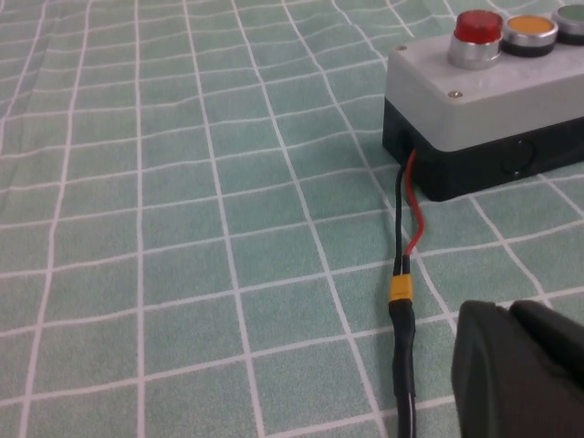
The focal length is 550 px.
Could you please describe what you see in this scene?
A grey and black control box with round buttons on top sits at the upper right of a pale green surface with a grid of white lines. A black and red wire runs from the box, through a band of orange tape, into a thicker black cable. A dark, blurry object, probably part of the gripper, shows at the lower right corner.
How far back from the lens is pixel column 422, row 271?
Approximately 28.6 cm
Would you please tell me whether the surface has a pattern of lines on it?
Yes, white lines form a grid across it.
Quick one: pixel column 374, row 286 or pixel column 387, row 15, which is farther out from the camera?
Pixel column 387, row 15
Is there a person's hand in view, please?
No, there isn't.
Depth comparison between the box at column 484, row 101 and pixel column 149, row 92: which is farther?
Pixel column 149, row 92
